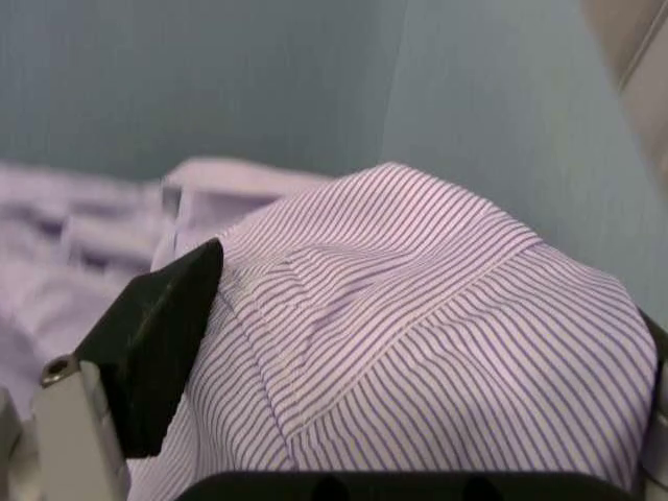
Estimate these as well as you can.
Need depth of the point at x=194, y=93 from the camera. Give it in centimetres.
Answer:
39.2 centimetres
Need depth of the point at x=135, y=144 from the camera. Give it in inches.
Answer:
16.2 inches
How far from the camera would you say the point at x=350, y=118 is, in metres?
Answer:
0.435 metres
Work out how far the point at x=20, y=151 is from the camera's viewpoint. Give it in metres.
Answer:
0.394 metres
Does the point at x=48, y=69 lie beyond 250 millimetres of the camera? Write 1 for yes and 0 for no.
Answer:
1
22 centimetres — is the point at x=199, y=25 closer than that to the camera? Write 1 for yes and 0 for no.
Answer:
0
